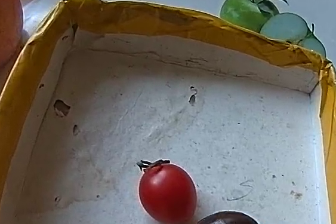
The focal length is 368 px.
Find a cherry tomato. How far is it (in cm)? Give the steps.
Location: (167, 193)
Endpoints: (138, 194), (197, 194)
Apparent span = 197 - 138 = 59 px
Physical span ≈ 3.1 cm
Distance from the camera = focal length * physical span / apparent span = 368 * 3.1 / 59 = 19.3 cm
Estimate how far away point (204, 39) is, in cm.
23.3
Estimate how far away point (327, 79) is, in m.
0.236
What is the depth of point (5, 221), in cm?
16.4
